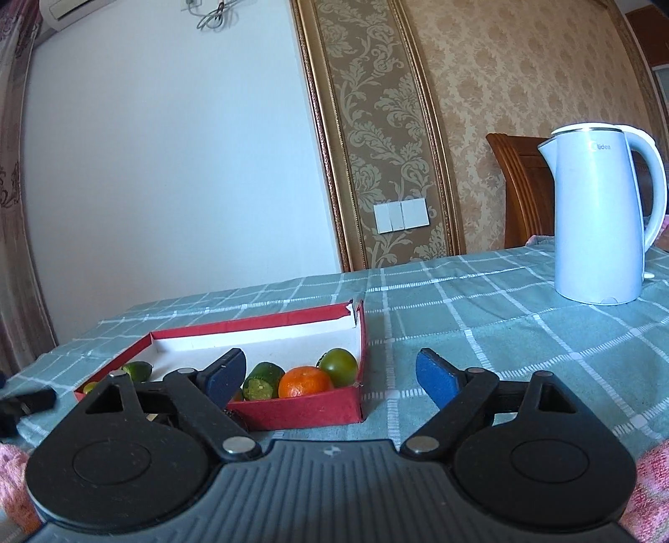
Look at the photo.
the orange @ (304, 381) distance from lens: 0.23 metres
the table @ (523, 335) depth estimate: 0.28 metres
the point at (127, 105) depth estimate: 0.82 metres
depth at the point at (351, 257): 0.93 metres
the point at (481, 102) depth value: 0.96 metres
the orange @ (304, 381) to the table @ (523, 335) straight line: 0.23 metres
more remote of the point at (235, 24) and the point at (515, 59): the point at (515, 59)
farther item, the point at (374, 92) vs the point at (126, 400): the point at (374, 92)
